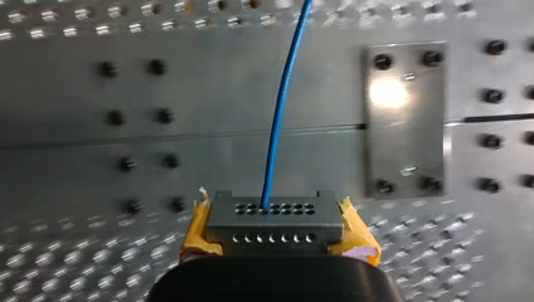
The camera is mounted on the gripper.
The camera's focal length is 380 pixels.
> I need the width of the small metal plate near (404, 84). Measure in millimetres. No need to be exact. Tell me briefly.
Best guess: 47 mm.
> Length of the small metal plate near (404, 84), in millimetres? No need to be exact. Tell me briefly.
close to 98 mm
